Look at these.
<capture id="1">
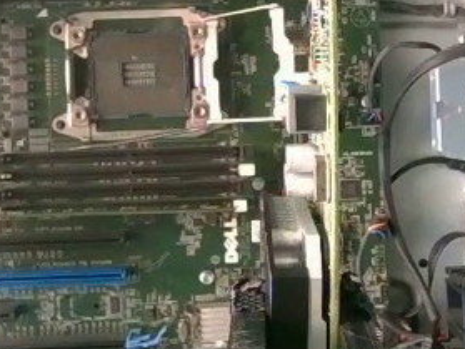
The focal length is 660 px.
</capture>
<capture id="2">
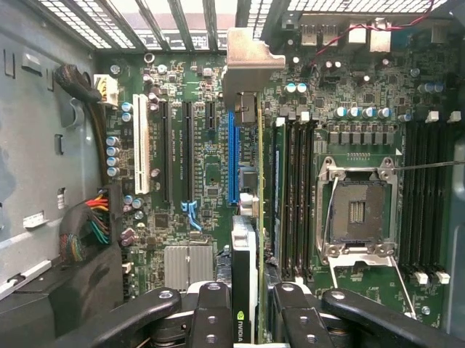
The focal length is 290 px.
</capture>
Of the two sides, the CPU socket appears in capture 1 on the left.
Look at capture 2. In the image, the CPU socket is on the right.
